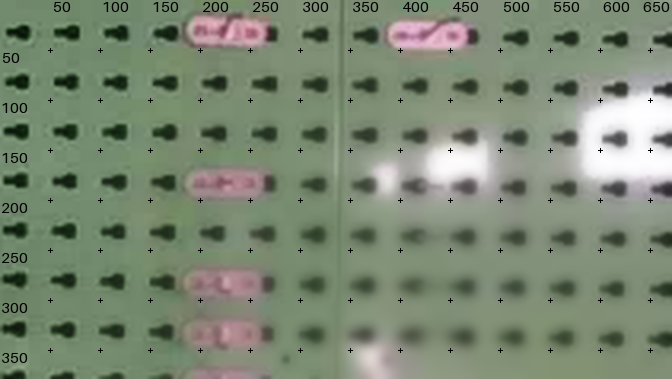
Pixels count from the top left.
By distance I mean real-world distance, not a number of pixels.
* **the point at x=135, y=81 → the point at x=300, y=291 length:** 26.7 centimetres.
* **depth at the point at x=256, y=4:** 68.7 centimetres.
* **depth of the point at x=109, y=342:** 65.8 centimetres.
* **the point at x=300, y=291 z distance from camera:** 68.5 centimetres.
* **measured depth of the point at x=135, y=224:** 66.5 centimetres.
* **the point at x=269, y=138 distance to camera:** 71.3 centimetres.
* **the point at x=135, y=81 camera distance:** 66.9 centimetres.
